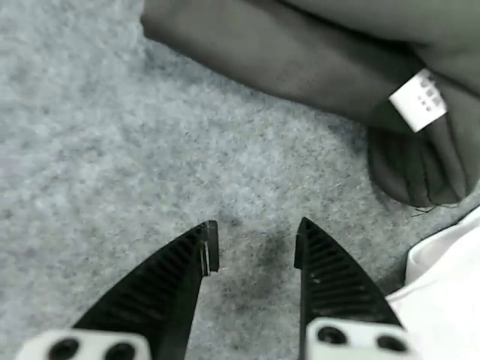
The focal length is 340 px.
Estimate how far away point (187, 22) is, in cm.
9.3
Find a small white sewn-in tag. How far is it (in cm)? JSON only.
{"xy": [418, 100], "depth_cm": 10.2}
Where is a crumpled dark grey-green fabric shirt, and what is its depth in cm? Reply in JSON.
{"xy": [300, 52], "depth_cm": 10.4}
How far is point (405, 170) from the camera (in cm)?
12.6
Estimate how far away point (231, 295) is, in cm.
14.0
